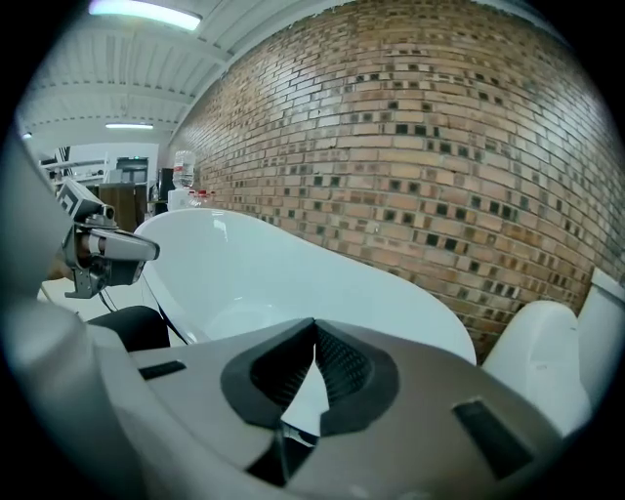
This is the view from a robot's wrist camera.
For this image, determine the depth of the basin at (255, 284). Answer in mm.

810 mm

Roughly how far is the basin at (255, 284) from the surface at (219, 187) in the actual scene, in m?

1.013 m

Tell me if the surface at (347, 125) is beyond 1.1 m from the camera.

no

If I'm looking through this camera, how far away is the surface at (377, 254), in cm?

59.5 cm

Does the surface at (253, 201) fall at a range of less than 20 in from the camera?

no

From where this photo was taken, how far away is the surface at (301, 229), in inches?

30.6 in

